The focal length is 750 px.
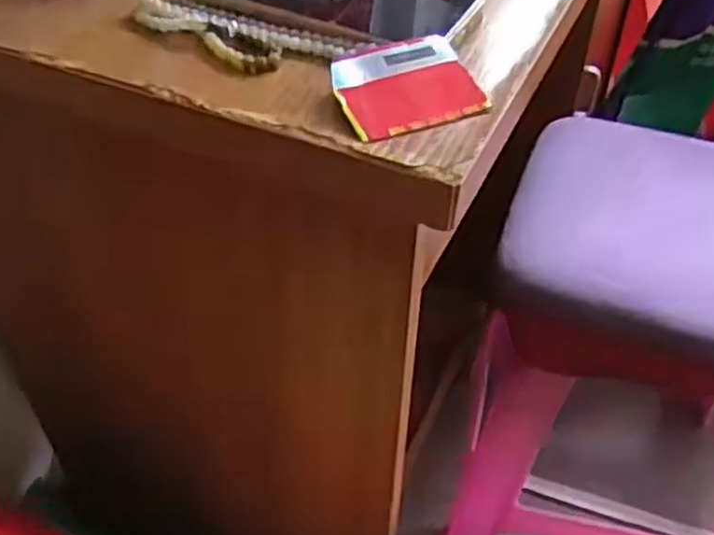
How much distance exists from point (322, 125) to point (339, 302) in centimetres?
16.0

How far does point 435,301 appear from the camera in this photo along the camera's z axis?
0.939m

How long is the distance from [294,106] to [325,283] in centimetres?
14.6

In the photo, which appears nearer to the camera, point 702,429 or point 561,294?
point 561,294

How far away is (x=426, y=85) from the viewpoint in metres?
0.324

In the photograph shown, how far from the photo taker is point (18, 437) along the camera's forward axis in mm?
811

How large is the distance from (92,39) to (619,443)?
0.962m

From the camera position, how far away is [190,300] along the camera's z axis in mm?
512

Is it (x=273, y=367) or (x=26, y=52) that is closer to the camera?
(x=26, y=52)

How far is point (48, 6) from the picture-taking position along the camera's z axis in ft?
1.287

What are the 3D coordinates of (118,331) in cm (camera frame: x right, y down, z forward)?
(-18.2, 4.9, 57.0)

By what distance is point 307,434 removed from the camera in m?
0.556

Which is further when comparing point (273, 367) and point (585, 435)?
point (585, 435)

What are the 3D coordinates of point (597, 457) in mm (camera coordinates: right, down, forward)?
(359, 284, 1112)

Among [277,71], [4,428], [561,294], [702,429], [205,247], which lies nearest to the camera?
[277,71]

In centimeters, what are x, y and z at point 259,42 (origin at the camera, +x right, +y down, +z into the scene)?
(-4.6, -10.7, 35.4)

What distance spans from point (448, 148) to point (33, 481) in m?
0.771

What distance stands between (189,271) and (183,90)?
0.189 m

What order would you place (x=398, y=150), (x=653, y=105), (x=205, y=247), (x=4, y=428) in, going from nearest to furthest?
(x=398, y=150) → (x=205, y=247) → (x=4, y=428) → (x=653, y=105)

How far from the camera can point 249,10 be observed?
0.370 metres

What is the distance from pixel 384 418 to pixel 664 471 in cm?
72.1

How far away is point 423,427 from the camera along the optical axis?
97.1 cm

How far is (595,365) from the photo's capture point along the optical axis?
0.634 metres
